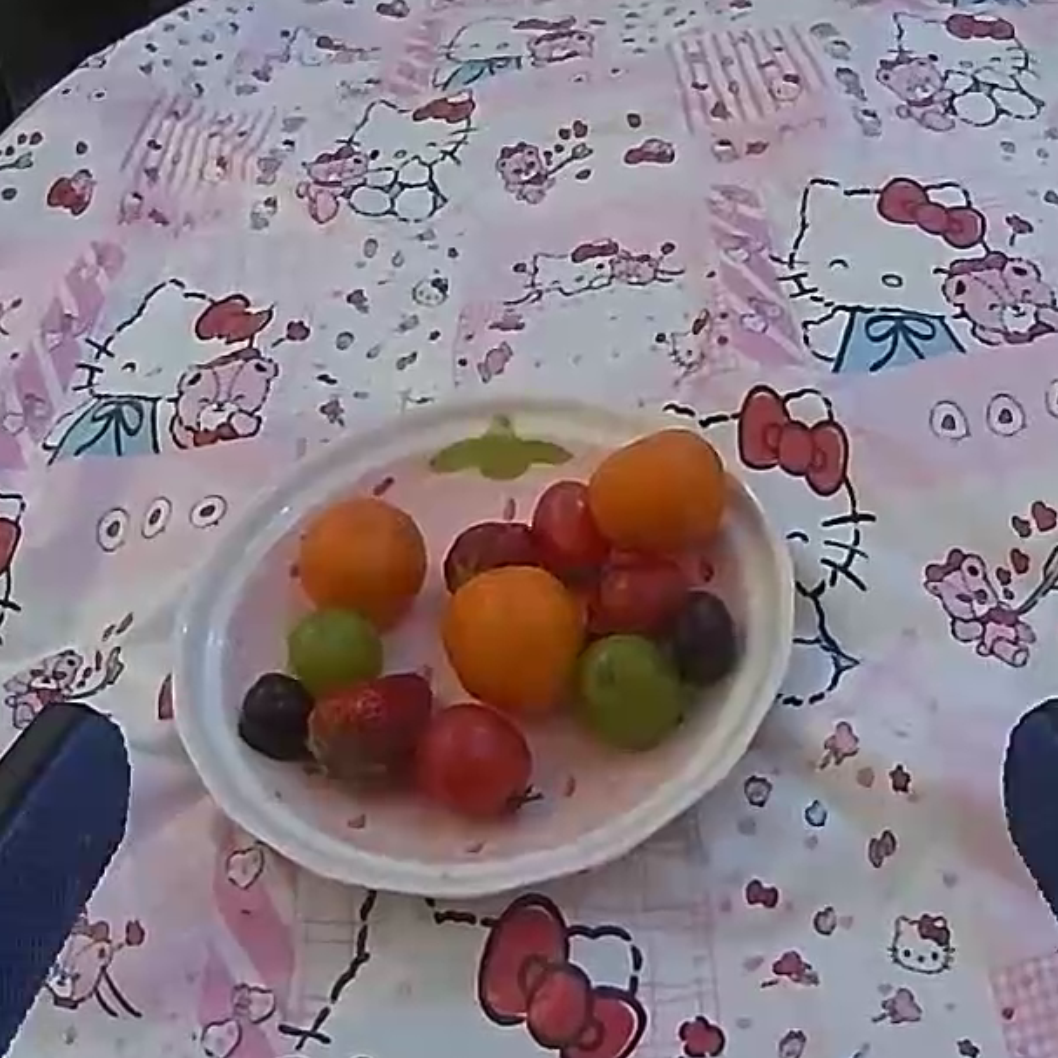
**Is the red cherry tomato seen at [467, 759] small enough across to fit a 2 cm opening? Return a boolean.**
False

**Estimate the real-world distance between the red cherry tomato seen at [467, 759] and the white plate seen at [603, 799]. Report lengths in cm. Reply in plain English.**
They're about 4.1 cm apart.

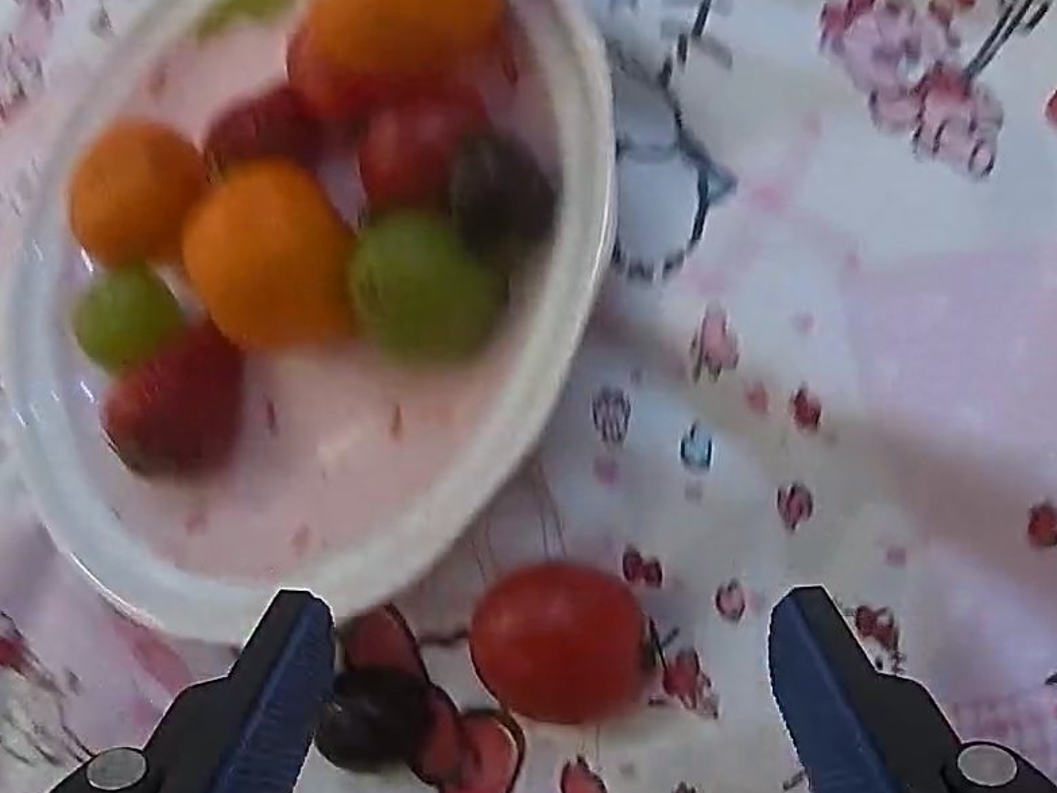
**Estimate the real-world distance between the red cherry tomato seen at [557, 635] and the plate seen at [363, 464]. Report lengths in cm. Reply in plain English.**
They're about 7.1 cm apart.

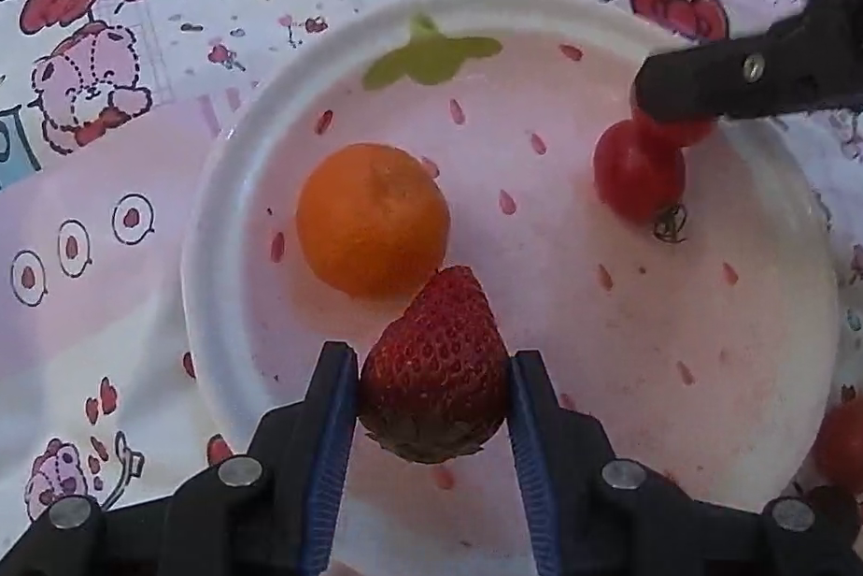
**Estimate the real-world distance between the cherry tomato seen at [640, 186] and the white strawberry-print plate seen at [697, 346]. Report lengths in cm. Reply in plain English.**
They're about 5.5 cm apart.

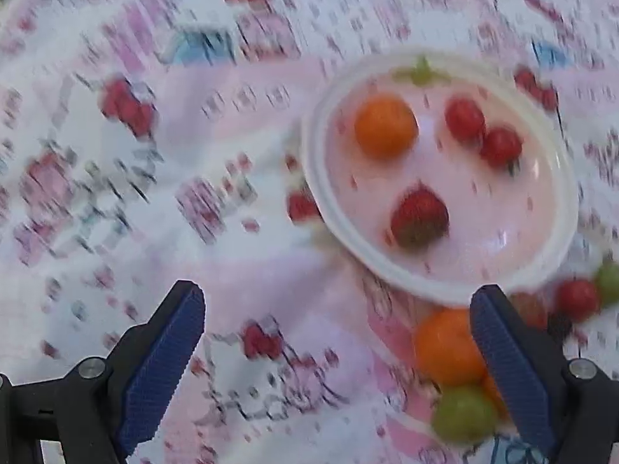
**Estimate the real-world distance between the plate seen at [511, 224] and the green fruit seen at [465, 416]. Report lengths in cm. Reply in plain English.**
They're about 14.4 cm apart.

